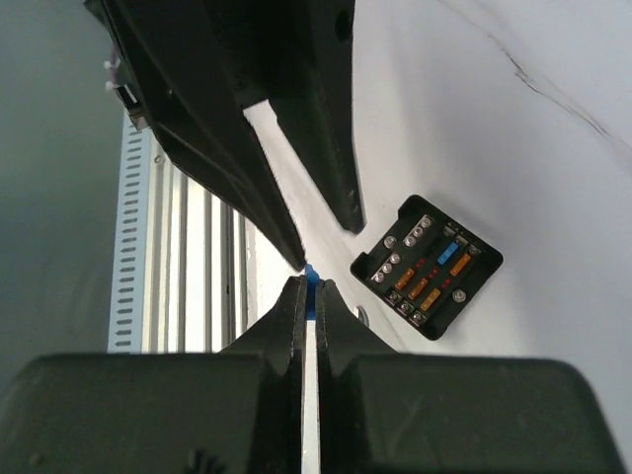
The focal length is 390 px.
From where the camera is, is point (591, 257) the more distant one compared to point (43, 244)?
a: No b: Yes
a
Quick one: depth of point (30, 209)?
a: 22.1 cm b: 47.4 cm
b
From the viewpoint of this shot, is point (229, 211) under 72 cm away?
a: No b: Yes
b
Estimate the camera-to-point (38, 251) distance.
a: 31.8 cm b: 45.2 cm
b
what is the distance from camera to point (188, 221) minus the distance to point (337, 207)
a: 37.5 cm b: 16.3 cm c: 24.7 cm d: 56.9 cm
c
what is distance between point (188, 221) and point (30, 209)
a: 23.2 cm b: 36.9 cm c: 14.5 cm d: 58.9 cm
a
